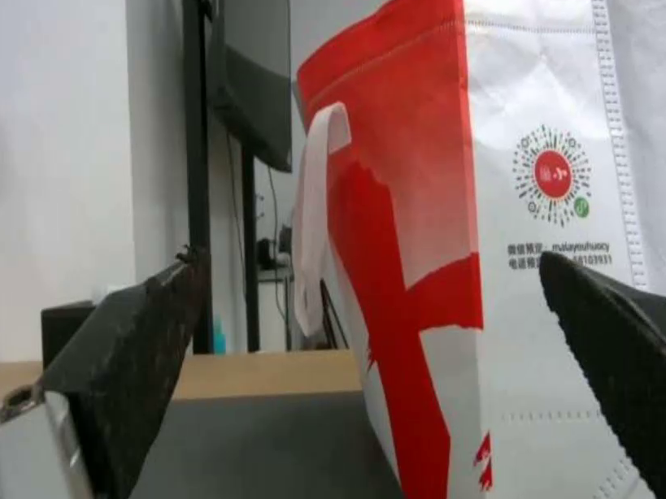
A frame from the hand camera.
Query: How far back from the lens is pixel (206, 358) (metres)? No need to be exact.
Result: approximately 0.82 m
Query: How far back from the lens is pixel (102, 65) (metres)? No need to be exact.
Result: approximately 0.86 m
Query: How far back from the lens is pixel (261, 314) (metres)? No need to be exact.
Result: approximately 1.96 m
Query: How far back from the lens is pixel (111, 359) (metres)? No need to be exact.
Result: approximately 0.08 m
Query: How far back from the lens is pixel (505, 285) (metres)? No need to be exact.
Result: approximately 0.21 m
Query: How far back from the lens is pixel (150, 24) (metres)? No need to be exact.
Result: approximately 0.96 m
